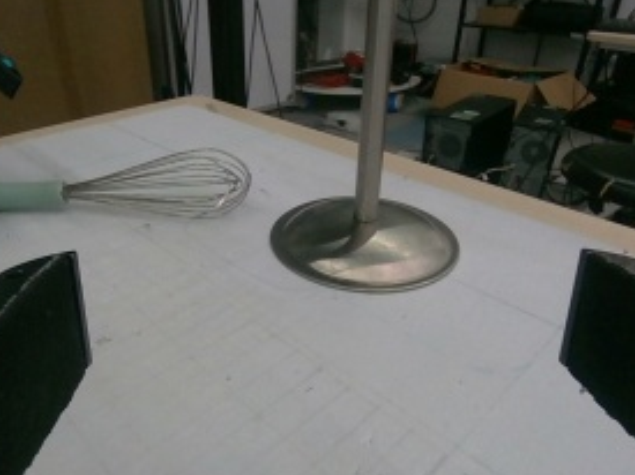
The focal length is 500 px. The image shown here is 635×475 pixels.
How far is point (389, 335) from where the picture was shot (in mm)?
308

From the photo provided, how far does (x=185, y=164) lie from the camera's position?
1.749 ft

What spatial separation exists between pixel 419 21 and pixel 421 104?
0.739m

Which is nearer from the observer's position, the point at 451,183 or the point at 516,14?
the point at 451,183

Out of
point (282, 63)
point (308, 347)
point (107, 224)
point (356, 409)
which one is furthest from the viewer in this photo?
point (282, 63)

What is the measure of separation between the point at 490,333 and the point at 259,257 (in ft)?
0.549

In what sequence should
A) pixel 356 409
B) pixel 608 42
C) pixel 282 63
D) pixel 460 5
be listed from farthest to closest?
1. pixel 460 5
2. pixel 282 63
3. pixel 608 42
4. pixel 356 409

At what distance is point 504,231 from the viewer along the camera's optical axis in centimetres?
42.9

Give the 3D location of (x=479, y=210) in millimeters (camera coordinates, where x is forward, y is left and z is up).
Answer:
(462, -142, 23)

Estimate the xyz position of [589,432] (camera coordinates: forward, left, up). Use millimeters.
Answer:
(254, -131, -95)

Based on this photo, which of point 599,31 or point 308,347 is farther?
point 599,31

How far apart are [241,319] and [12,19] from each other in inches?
72.64

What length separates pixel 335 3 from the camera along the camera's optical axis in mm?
3260

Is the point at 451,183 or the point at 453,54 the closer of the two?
the point at 451,183

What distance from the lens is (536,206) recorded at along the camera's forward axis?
1.563 ft

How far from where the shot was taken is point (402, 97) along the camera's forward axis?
348.0 centimetres

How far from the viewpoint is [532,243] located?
413mm

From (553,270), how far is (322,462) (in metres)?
0.239

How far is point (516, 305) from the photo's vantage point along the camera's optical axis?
34.1 centimetres

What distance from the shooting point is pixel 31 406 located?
69mm

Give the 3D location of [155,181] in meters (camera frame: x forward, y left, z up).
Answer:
(0.498, 0.164, 0.057)

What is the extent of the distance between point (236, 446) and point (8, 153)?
500 mm

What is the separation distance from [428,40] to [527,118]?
2060mm
